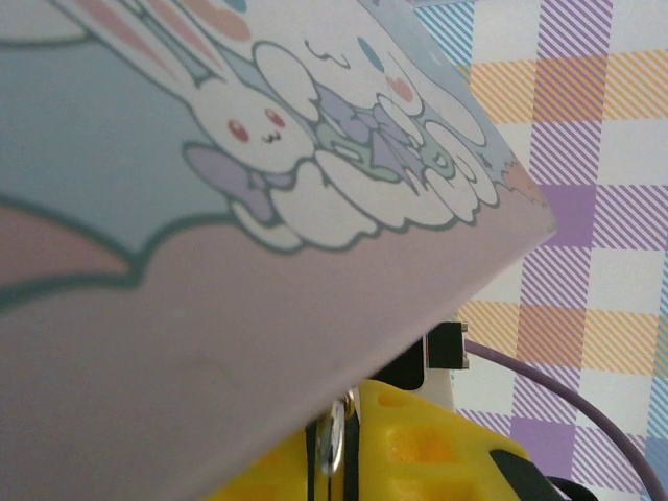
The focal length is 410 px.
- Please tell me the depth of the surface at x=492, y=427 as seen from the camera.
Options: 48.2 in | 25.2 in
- 25.2 in
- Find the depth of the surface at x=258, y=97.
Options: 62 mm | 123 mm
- 62 mm
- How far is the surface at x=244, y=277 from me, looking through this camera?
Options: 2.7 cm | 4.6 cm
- 4.6 cm
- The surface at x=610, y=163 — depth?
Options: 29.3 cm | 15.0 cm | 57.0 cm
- 57.0 cm
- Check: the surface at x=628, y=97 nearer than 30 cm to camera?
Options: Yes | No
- No
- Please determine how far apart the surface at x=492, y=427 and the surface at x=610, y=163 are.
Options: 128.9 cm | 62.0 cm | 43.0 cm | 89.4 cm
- 43.0 cm
